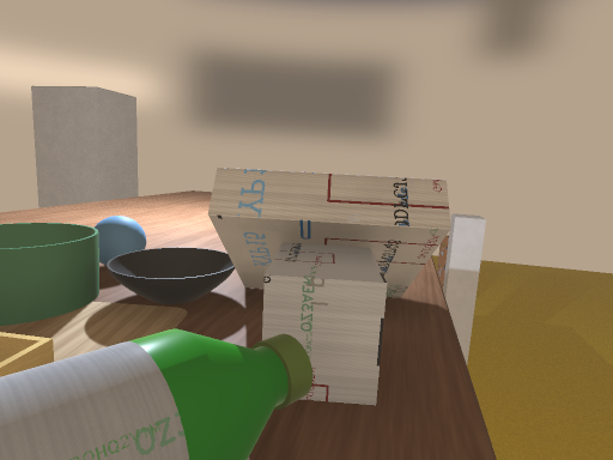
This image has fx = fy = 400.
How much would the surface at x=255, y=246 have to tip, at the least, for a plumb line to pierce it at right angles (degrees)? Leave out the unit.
35
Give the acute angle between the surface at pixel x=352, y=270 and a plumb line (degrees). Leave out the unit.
90
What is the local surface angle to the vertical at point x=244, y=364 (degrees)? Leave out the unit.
47
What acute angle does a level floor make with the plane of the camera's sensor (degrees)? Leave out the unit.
80
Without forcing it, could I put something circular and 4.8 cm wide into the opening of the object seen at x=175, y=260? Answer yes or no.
yes
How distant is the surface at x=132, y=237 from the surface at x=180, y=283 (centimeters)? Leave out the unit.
14.6
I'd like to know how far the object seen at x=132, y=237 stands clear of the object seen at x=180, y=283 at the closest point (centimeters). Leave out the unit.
3.9
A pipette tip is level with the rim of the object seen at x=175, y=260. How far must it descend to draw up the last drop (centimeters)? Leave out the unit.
2.8
